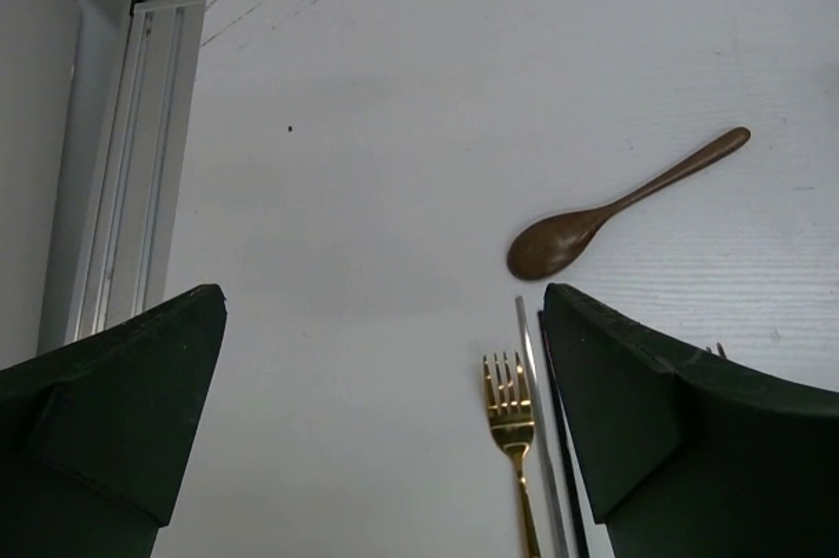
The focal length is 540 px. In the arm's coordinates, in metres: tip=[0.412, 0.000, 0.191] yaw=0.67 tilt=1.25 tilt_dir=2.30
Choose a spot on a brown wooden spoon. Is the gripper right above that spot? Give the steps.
Brown wooden spoon: at (563, 236)
Spot straight below the gripper: (446, 371)
Offset right in the image: about 0.073 m
Offset up in the image: about 0.072 m
Image right, in the arm's axes = (cos(yaw), sin(yaw)) = (cos(0.67), sin(0.67)) = (0.784, 0.621)
Image up, in the arm's axes = (-sin(yaw), cos(yaw)) = (-0.621, 0.784)
Move = offset right * image right + offset up * image up = 0.073 * (0.784, 0.621) + 0.072 * (-0.621, 0.784) = (0.013, 0.102) m
Target = tip + move = (0.412, 0.000) + (0.013, 0.102) = (0.425, 0.102) m
Length of the move = sqrt(0.013^2 + 0.102^2) = 0.103 m
Lined up (within 0.02 m)? 0.103 >= 0.02, so no
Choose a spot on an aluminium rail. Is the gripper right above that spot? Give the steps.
Aluminium rail: at (122, 174)
Spot straight below the gripper: (446, 371)
Offset right in the image: about -0.250 m
Offset up in the image: about 0.160 m
Image right, in the arm's axes = (cos(yaw), sin(yaw)) = (cos(0.67), sin(0.67)) = (0.784, 0.621)
Image up, in the arm's axes = (-sin(yaw), cos(yaw)) = (-0.621, 0.784)
Move = offset right * image right + offset up * image up = -0.250 * (0.784, 0.621) + 0.160 * (-0.621, 0.784) = (-0.295, -0.030) m
Target = tip + move = (0.412, 0.000) + (-0.295, -0.030) = (0.117, -0.030) m
Length of the move = sqrt((-0.295)^2 + (-0.030)^2) = 0.297 m
Lined up (within 0.02 m)? 0.297 >= 0.02, so no
